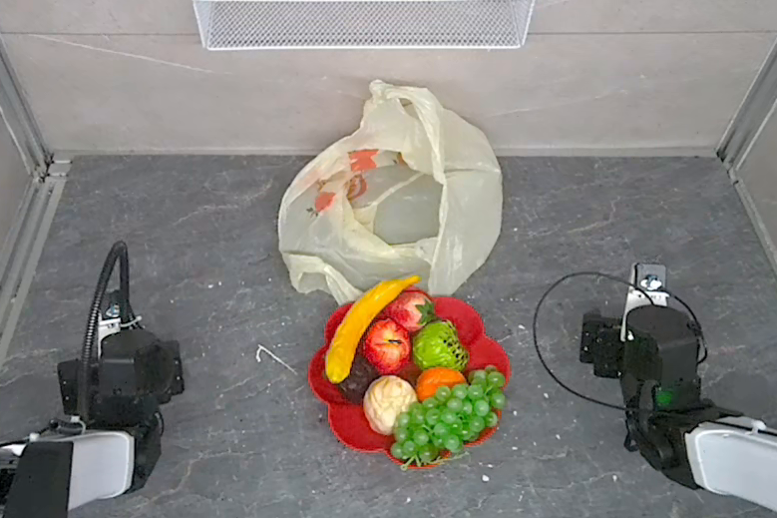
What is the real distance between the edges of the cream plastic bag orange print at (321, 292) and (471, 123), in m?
0.37
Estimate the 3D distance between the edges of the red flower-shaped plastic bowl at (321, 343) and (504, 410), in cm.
23.7
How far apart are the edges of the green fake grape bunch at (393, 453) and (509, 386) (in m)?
0.16
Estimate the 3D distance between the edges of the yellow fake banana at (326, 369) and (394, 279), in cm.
15.9
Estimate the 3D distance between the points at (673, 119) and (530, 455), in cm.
63.4
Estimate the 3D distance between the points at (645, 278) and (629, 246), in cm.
32.4
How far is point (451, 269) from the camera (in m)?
1.03
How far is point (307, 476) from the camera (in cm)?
88.8
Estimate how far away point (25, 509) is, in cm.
46.6
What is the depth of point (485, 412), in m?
0.85
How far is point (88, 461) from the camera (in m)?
0.59
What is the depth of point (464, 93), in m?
1.18
